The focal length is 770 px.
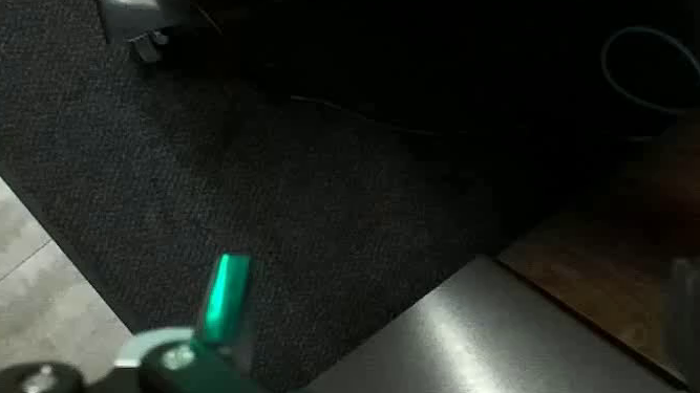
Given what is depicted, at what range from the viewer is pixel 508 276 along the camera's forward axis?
107.9 cm

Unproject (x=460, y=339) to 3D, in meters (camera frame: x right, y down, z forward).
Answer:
(0.140, 0.184, 0.995)

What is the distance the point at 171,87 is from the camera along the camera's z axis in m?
1.25

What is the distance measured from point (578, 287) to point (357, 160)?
47.0 cm

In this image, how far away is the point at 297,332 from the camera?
4.303 ft

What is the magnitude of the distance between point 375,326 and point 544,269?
1.191ft

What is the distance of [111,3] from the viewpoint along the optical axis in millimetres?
1177

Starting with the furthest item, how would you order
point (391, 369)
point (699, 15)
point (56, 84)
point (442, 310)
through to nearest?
point (699, 15)
point (56, 84)
point (442, 310)
point (391, 369)

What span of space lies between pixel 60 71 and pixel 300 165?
1.377 ft

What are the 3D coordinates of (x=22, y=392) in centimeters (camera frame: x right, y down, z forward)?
(-4.4, 2.6, 10.1)

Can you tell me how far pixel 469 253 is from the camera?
1320 mm

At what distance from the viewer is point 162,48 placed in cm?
123.5

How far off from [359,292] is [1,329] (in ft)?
2.00

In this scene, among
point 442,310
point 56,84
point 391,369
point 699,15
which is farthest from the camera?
point 699,15

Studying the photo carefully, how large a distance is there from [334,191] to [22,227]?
52.5 cm

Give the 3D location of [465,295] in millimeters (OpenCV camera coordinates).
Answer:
(166, 143, 1123)

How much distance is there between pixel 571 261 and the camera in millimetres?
1021

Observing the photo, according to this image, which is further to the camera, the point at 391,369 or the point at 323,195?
the point at 323,195

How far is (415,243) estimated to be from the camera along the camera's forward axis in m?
1.31

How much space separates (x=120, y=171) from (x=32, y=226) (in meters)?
0.18

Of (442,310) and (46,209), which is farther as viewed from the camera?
(46,209)

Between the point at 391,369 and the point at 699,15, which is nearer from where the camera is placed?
the point at 391,369

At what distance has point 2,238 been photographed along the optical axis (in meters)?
1.26
